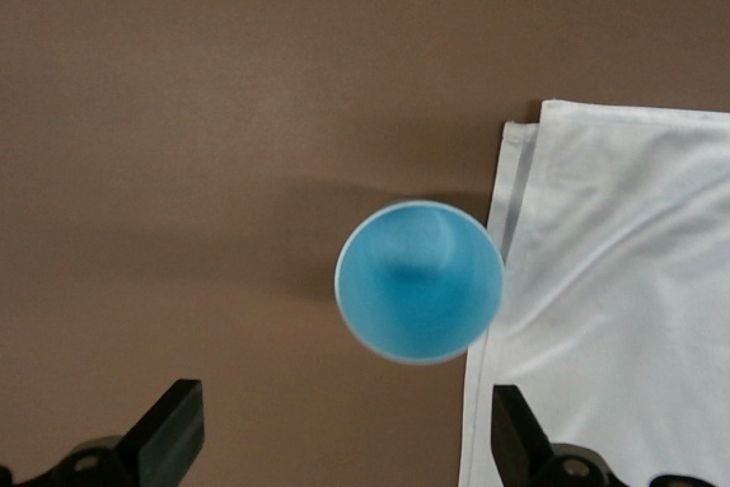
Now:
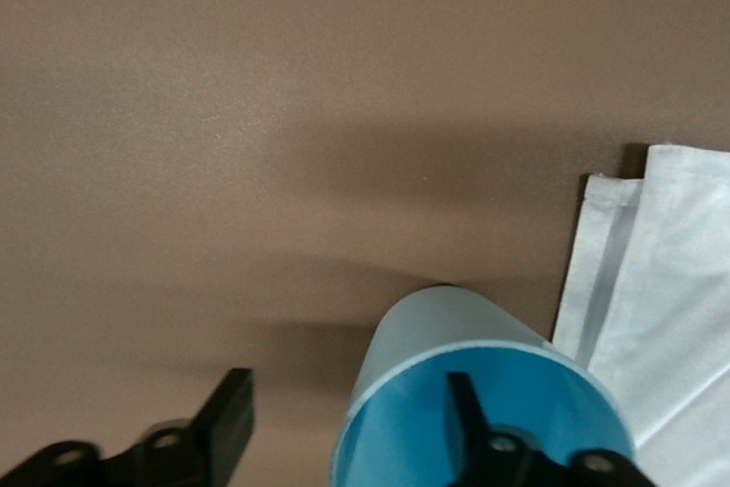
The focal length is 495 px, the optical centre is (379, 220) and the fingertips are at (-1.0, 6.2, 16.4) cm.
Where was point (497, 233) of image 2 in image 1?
[447, 162]
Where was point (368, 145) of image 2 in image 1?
[358, 106]
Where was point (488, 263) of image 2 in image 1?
[441, 183]
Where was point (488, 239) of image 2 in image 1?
[441, 167]
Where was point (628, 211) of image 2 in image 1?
[531, 145]
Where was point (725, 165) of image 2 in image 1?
[591, 113]
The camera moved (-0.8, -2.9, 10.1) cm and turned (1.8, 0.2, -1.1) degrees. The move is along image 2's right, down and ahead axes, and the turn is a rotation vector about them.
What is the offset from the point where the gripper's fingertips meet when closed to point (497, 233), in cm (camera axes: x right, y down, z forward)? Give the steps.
Match in image 1: (447, 162)
Lens distortion: small
Without the rotation = (447, 162) rotated by (-1.8, -0.2, 1.1) degrees = (446, 179)
Disparity in y = 179 − 233 = -54 px
Pixels from centre = 179 − 220 = -41 px
Depth = (focal length × move down − pixels from centre × move ahead) / disparity = (495 × (-2.9) − (-41) × 10.1) / (-54) = (-1435.5 − (-414.1)) / (-54) = -1021.4 / (-54) = 18.9 cm
Right of the camera = (x − centre x) × depth / focal length = (497 − 379) × 18.9 / 495 = 4.5 cm
Down from the camera = (y − centre y) × depth / focal length = (233 − 220) × 18.9 / 495 = 0.5 cm
From the fingertips = (right, down, depth) − fingertips = (4.5, 0.5, 18.9) − (-1.0, 6.2, 16.4) = (5.5, -5.7, 2.5) cm
Would the fingertips close on that exact spot? no
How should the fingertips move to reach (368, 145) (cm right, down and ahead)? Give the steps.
Match in image 1: (358, 106)
Lens distortion: small
Without the rotation = (358, 106) rotated by (-1.8, -0.2, 1.1) degrees = (358, 122)
Disparity in y = 122 − 145 = -23 px
Pixels from centre = 122 − 220 = -98 px
Depth = (focal length × move down − pixels from centre × move ahead) / disparity = (495 × (-2.9) − (-98) × 10.1) / (-23) = (-1435.5 − (-989.8)) / (-23) = -445.7 / (-23) = 19.4 cm
Right of the camera = (x − centre x) × depth / focal length = (368 − 379) × 19.4 / 495 = -0.4 cm
Down from the camera = (y − centre y) × depth / focal length = (145 − 220) × 19.4 / 495 = -2.9 cm
From the fingertips = (right, down, depth) − fingertips = (-0.4, -2.9, 19.4) − (-1.0, 6.2, 16.4) = (0.6, -9.1, 3.0) cm
Would the fingertips close on that exact spot? no
